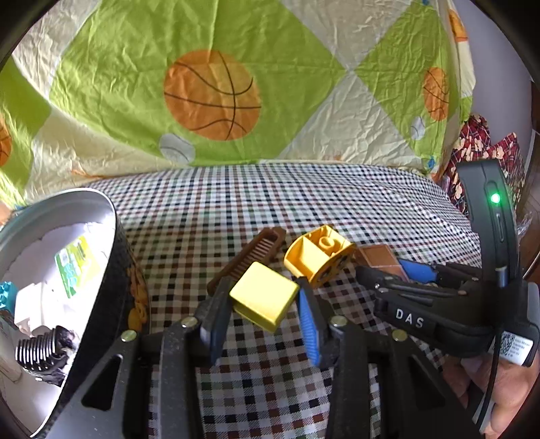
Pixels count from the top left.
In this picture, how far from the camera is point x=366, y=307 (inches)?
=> 6.3
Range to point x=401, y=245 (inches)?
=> 9.0
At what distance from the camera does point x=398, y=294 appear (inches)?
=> 4.1
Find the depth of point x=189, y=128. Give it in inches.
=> 11.4
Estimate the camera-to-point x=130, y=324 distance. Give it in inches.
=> 3.9
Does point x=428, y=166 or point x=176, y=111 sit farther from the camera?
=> point x=428, y=166
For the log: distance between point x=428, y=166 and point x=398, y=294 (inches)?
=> 21.8
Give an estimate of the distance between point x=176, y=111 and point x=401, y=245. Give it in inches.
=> 14.9
